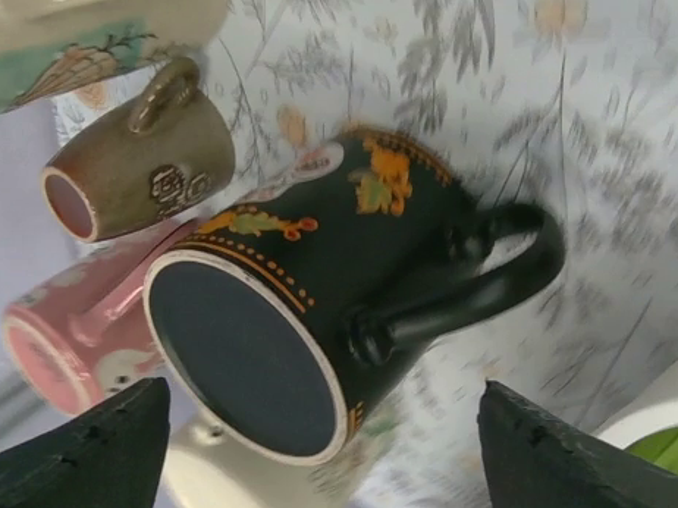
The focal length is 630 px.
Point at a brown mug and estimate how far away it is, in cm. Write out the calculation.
Position in the image: (146, 168)
Endpoints: (65, 228), (216, 109)
Size in the image = √((216 − 65)² + (228 − 109)²) = 192 px
Actual size ≈ 9.9 cm
Distance from the camera = focal length × actual size / size in the image = 630 × 9.9 / 192 = 32.5 cm
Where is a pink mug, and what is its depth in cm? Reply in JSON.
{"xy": [72, 335], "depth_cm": 34.9}
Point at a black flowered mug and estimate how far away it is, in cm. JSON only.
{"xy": [336, 291], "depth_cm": 21.4}
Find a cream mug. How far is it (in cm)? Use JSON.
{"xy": [263, 491], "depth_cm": 32.1}
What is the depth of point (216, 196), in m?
0.376
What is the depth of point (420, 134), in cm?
27.1
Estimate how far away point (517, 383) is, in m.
0.319
